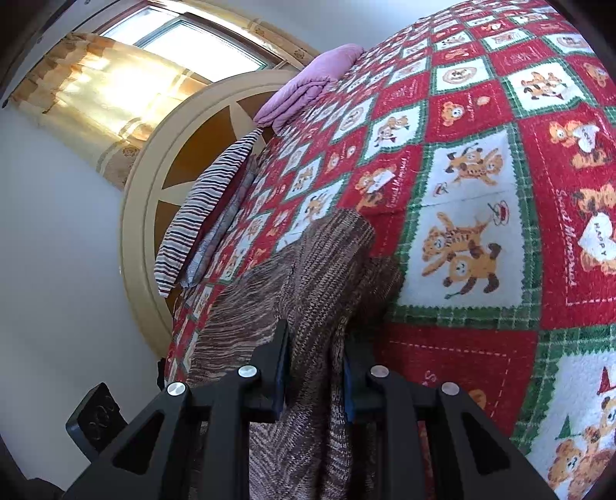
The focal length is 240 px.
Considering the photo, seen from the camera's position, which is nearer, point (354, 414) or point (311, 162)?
point (354, 414)

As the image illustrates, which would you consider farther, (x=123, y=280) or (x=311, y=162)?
(x=123, y=280)

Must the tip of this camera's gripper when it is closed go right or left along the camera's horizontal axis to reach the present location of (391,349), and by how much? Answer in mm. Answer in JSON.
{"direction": "right", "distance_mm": 44}

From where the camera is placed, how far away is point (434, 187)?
0.152 m

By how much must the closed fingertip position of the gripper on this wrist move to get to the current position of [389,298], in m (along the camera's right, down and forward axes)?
(0.044, -0.017, 0.000)

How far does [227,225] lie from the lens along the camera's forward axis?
2.308 ft

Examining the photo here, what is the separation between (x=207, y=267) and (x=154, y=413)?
640mm

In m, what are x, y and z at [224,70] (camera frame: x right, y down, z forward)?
(-0.565, -1.276, 1.079)

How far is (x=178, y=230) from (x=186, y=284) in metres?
0.159

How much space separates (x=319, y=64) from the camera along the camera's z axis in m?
0.722

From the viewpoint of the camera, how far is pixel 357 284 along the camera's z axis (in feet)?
0.351

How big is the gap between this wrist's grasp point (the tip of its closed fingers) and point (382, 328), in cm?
4.1

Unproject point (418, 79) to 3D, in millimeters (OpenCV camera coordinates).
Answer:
(154, -266, 234)

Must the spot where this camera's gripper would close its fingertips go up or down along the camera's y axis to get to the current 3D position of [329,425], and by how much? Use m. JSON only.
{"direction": "down", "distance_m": 0.028}

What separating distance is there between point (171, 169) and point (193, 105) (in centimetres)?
37.7

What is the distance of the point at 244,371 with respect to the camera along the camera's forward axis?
7.4cm

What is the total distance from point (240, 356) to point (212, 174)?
68.8 centimetres

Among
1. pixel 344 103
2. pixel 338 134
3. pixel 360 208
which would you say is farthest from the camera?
pixel 344 103

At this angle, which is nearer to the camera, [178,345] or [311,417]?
[311,417]

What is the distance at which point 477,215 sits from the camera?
0.114m

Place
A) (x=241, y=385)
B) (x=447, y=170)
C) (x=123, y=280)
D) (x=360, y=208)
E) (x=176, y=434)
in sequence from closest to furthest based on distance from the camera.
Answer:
(x=176, y=434), (x=241, y=385), (x=447, y=170), (x=360, y=208), (x=123, y=280)

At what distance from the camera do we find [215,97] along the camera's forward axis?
3.122 feet

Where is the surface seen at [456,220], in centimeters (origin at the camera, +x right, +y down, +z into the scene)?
(9.1, -2.8, 12.6)

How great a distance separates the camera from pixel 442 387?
0.061 m

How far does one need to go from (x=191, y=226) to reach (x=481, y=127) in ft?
2.253

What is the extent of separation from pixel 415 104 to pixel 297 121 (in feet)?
2.343

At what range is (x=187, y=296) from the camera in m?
0.723
